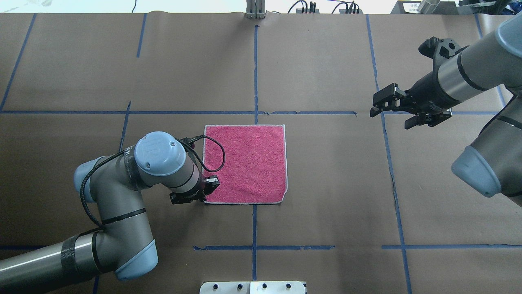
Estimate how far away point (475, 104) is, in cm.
91.1
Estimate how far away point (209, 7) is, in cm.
119.6
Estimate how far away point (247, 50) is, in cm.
98.1
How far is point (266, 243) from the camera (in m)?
0.760
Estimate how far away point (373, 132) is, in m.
0.882
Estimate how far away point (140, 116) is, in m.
0.889
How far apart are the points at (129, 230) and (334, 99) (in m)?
0.694
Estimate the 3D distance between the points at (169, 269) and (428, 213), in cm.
71.4
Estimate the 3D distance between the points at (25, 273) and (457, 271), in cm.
93.4
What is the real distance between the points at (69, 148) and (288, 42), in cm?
77.4
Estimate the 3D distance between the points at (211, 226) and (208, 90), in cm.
43.1
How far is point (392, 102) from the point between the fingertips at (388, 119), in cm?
7.6
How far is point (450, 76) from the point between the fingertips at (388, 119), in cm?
20.5
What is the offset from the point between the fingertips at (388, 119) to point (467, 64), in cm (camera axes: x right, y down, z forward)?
2.2, -6.2, -22.6
